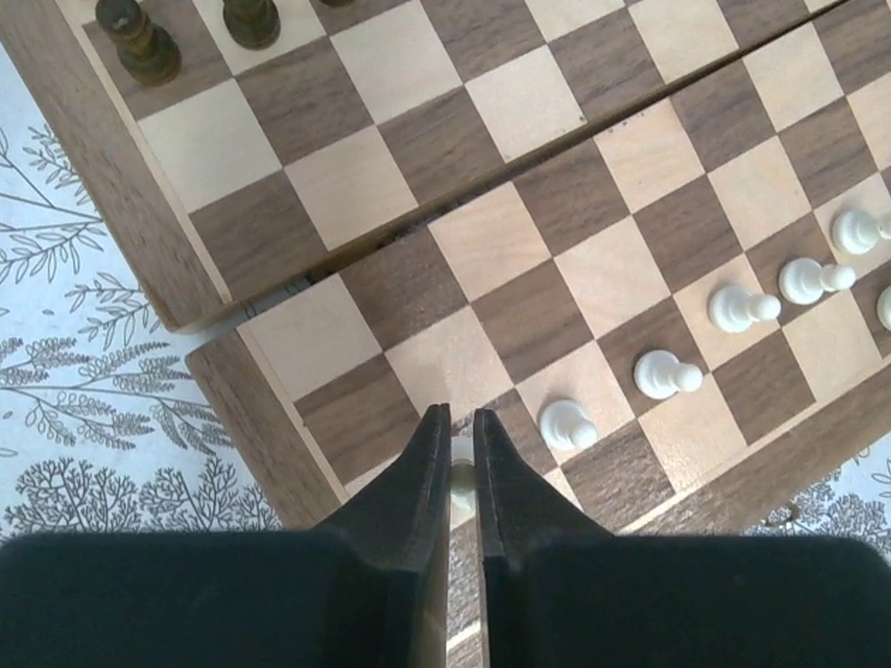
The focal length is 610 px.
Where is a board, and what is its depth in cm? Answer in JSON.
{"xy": [504, 314], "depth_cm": 19.2}
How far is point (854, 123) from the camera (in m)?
0.21
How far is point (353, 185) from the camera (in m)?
0.18
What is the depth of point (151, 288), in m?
0.17
